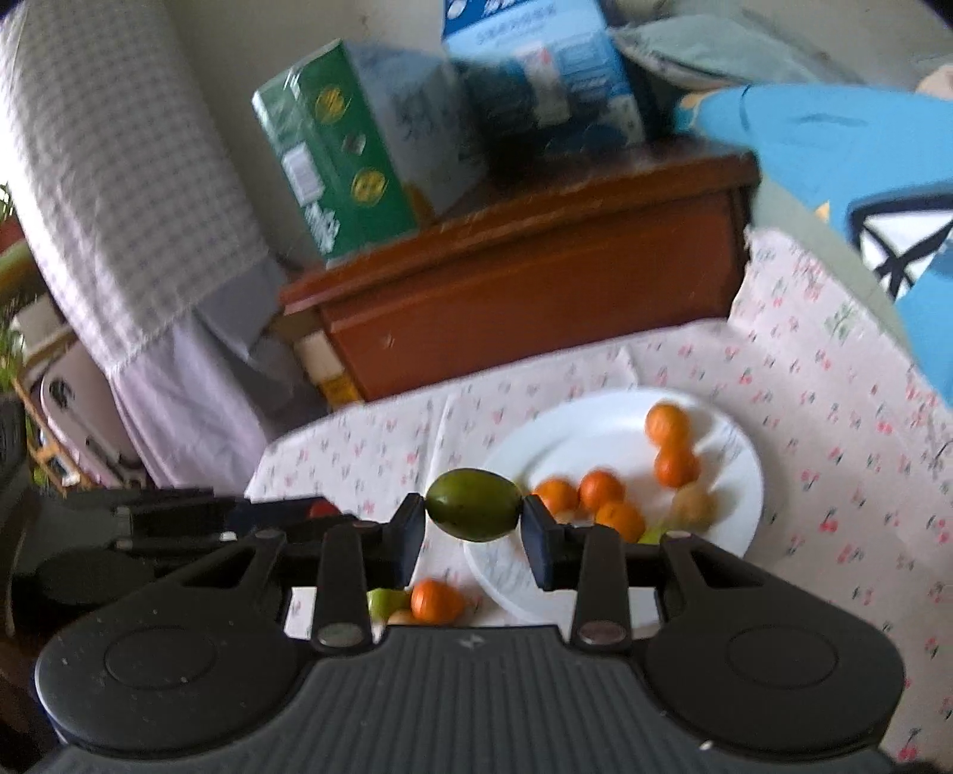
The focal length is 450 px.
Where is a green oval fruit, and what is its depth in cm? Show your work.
Pixel: (475, 505)
Opposite edges: (461, 539), (484, 470)
Size in pixels = √((484 − 461)² + (539 − 470)²) = 73 px
True size ≈ 2.4 cm
Distance from the camera = focal length × true size ÷ size in pixels = 450 × 2.4 ÷ 73 = 14.8 cm
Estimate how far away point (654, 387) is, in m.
0.363
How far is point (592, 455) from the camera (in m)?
0.326
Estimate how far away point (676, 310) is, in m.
0.406
